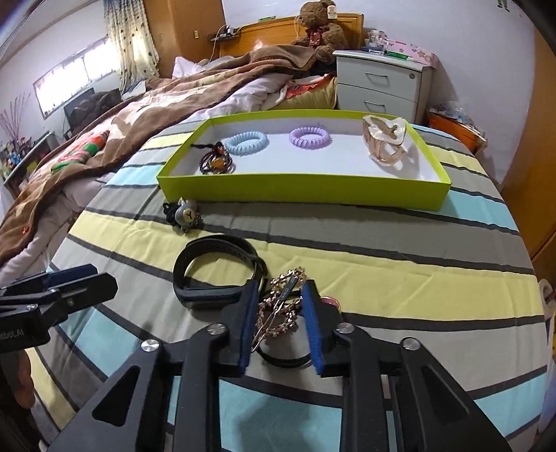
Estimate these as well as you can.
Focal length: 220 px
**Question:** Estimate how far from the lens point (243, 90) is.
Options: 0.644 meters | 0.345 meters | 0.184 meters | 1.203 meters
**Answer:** 0.644 meters

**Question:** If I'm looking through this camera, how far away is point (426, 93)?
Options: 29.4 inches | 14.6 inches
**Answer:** 29.4 inches

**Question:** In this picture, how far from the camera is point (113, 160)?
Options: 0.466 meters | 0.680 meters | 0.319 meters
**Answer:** 0.466 meters

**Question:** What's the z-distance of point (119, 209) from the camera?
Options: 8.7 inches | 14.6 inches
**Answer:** 8.7 inches

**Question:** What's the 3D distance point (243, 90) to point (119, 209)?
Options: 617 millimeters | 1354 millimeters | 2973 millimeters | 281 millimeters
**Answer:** 617 millimeters

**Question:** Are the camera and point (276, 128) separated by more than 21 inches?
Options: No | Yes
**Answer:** No

